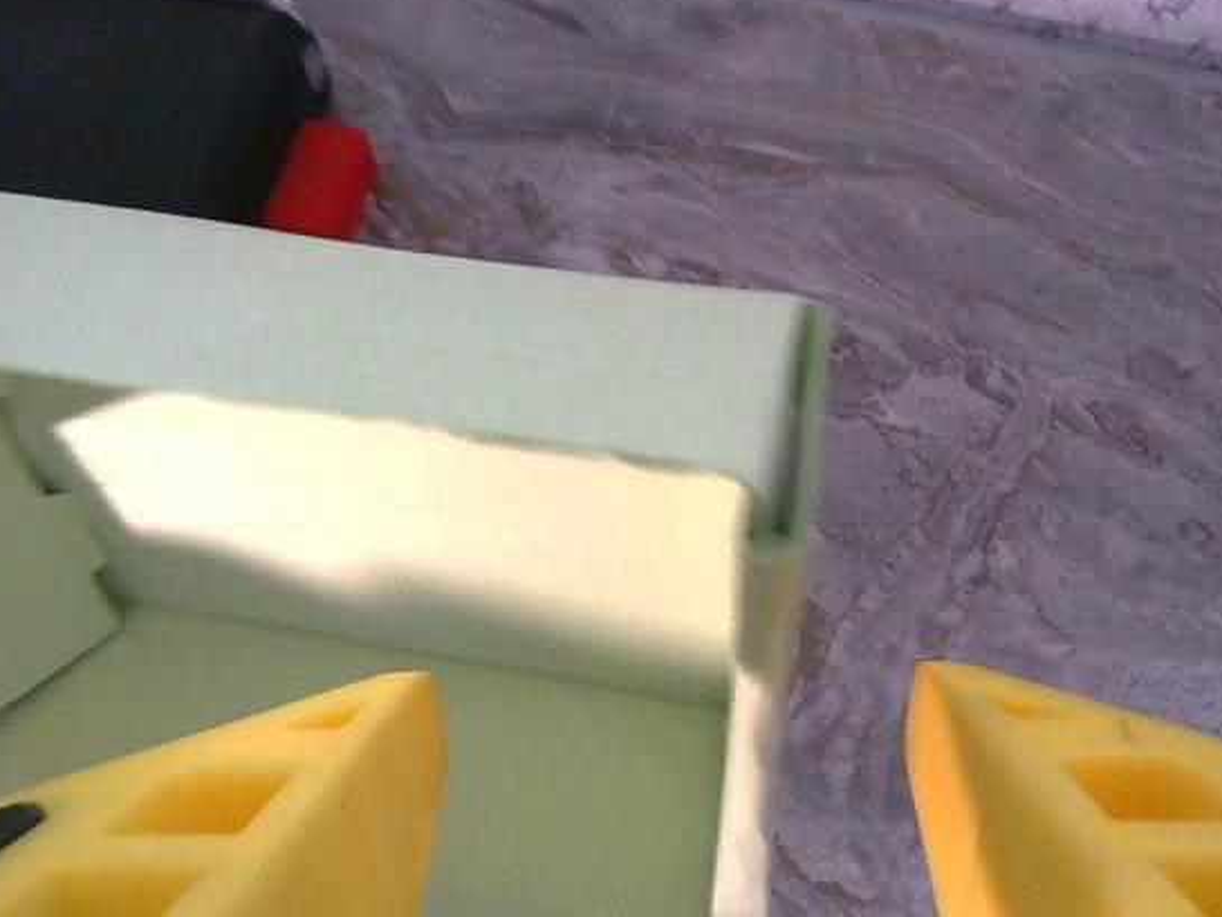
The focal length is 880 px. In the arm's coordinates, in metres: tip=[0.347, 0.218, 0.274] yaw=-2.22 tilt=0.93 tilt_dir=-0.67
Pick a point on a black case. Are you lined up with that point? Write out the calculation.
Black case: at (97, 88)
Where the gripper would land, going straight down: (656, 801)
Error right in the picture ~ -0.232 m
Error up in the picture ~ 0.268 m
Picture right, in the arm's axes = (cos(yaw), sin(yaw)) = (cos(-2.22), sin(-2.22)) = (-0.605, -0.797)
Picture up, in the arm's axes = (-sin(yaw), cos(yaw)) = (0.797, -0.605)
Move = error right * picture right + error up * picture up = -0.232 * (-0.605, -0.797) + 0.268 * (0.797, -0.605) = (0.354, 0.023) m
Target = tip + move = (0.347, 0.218) + (0.354, 0.023) = (0.701, 0.241) m
Length of the move = sqrt(0.354**2 + 0.023**2) = 0.355 m
Lined up (within 0.02 m)? 0.355 >= 0.02, so no
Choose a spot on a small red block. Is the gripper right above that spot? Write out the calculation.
Small red block: at (328, 176)
Where the gripper would land, going straight down: (656, 801)
Error right in the picture ~ -0.146 m
Error up in the picture ~ 0.254 m
Picture right, in the arm's axes = (cos(yaw), sin(yaw)) = (cos(-2.22), sin(-2.22)) = (-0.605, -0.797)
Picture up, in the arm's axes = (-sin(yaw), cos(yaw)) = (0.797, -0.605)
Move = error right * picture right + error up * picture up = -0.146 * (-0.605, -0.797) + 0.254 * (0.797, -0.605) = (0.291, -0.037) m
Target = tip + move = (0.347, 0.218) + (0.291, -0.037) = (0.638, 0.181) m
Length of the move = sqrt(0.291**2 + (-0.037)**2) = 0.293 m
Lined up (within 0.02 m)? 0.293 >= 0.02, so no
